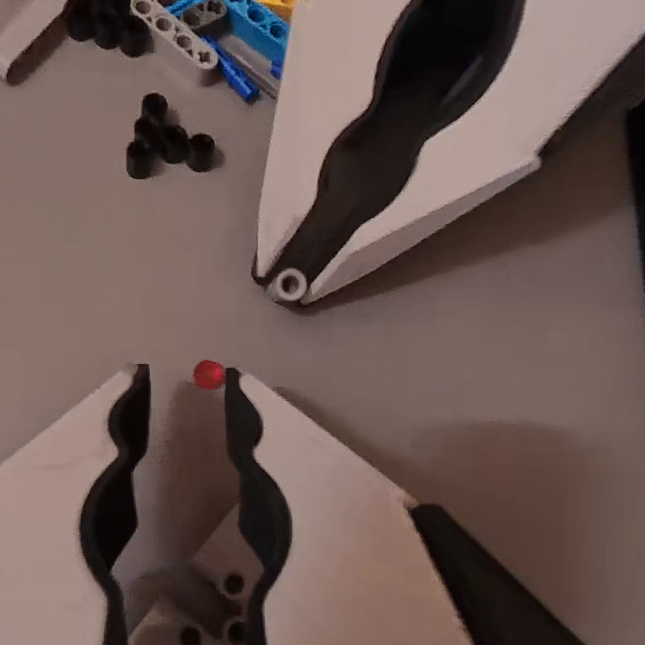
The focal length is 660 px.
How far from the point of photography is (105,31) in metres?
0.20

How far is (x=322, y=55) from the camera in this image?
0.518ft

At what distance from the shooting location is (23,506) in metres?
0.08

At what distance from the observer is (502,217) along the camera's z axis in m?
0.23

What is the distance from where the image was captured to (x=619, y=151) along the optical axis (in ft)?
0.83

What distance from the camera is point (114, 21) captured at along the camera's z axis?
20.4 centimetres

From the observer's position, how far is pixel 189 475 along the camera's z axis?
167 millimetres

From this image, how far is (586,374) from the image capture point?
216 mm
